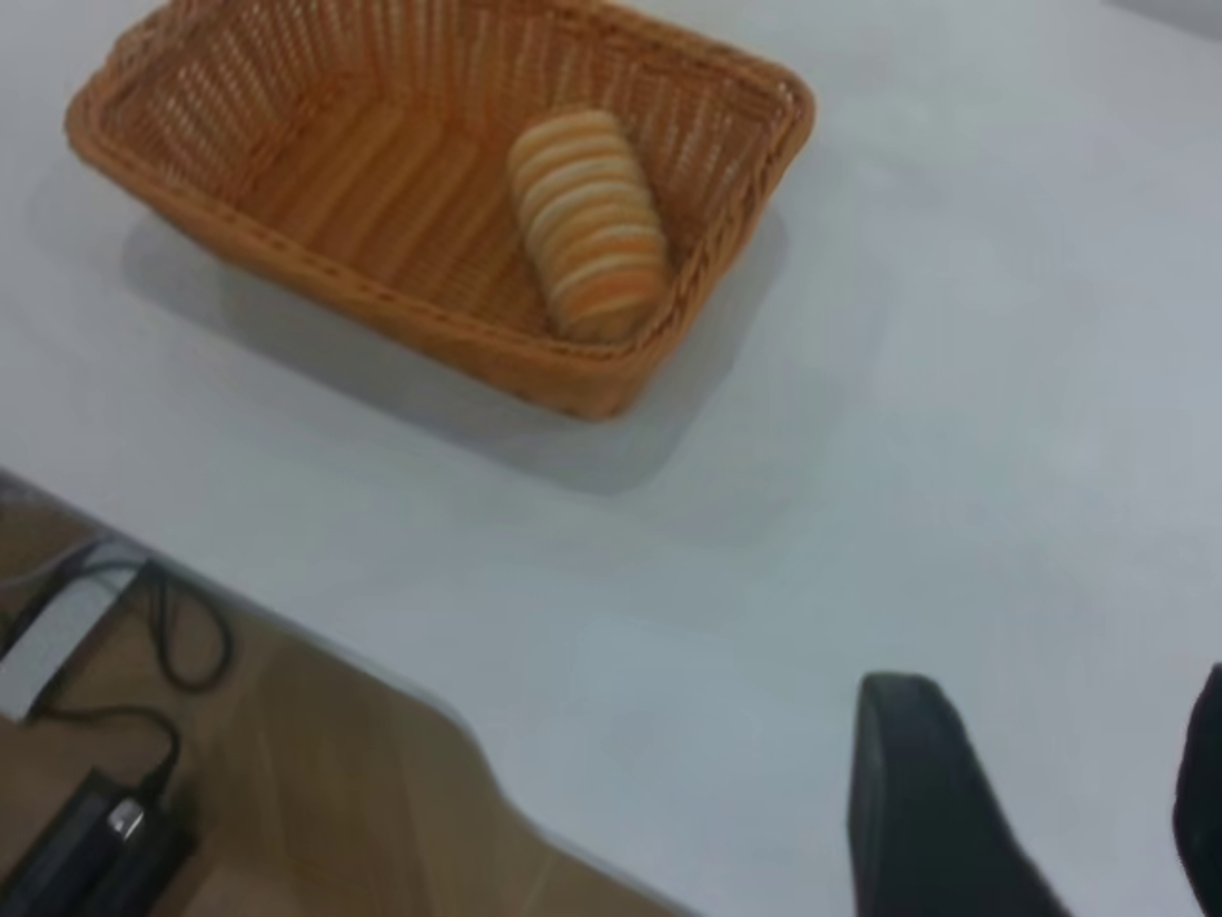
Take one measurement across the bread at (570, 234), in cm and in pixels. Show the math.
True size ≈ 6.3 cm
Endpoints: (526, 251), (653, 204)
Apparent size = √((653 - 526)² + (251 - 204)²) = 135 px
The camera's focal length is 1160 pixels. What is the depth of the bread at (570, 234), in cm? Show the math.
Depth = focal length × true size / apparent size = 1160 × 6.3 / 135 = 54.1 cm
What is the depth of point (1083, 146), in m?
0.642
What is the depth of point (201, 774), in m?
1.334
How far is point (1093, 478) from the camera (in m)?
0.537
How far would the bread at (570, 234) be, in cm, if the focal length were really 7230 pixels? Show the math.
Depth = focal length × true size / apparent size = 7230 × 6.3 / 135 = 337.4 cm
